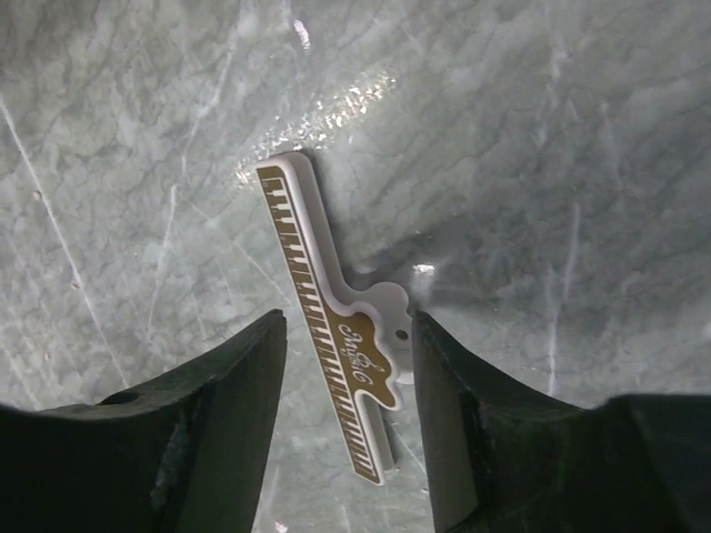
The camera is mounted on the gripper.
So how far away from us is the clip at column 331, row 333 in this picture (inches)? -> It's 7 in away.
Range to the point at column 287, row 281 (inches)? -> That's 7 in.
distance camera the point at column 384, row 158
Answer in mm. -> The depth is 144 mm.
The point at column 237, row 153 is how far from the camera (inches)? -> About 6 in.
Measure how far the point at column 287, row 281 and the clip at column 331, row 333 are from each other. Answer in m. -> Around 0.03 m, point to point.
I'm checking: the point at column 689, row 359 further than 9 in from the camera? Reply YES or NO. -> NO
